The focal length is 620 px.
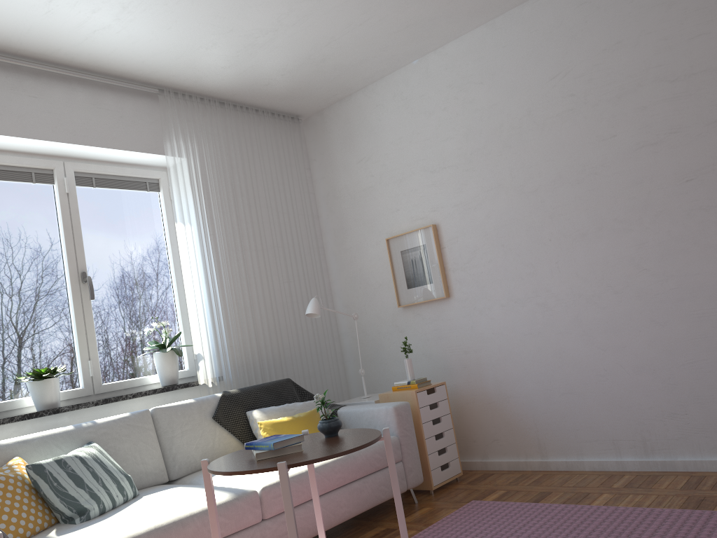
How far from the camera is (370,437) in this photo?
2141 millimetres

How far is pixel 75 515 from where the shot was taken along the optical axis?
2611 millimetres

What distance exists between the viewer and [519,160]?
3962mm

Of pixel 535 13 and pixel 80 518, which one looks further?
pixel 535 13

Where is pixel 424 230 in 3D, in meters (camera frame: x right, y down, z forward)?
(0.47, -0.35, 4.41)

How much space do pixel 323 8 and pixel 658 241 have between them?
2298 mm

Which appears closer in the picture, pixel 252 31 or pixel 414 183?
pixel 252 31

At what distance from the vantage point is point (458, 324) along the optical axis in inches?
170

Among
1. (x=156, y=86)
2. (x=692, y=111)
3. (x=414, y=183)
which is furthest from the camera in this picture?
(x=414, y=183)

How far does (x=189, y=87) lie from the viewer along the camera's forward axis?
4.26 m

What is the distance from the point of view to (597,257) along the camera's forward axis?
144 inches

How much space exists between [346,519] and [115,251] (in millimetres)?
2236

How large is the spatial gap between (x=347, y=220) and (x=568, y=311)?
6.27 feet

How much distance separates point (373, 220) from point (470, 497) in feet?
7.04

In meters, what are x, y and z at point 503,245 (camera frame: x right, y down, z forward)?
(0.95, -0.22, 4.07)

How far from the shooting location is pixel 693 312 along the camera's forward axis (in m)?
3.34

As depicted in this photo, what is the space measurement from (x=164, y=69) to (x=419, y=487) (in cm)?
309

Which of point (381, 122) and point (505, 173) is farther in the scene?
point (381, 122)

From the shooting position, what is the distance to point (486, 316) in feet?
13.7

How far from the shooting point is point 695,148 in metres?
3.30

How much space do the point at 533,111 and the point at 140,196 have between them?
2658mm

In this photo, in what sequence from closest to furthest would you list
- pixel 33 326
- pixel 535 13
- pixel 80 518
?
pixel 80 518
pixel 33 326
pixel 535 13

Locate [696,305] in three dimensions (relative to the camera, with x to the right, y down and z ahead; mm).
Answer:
(1814, 139, 3333)
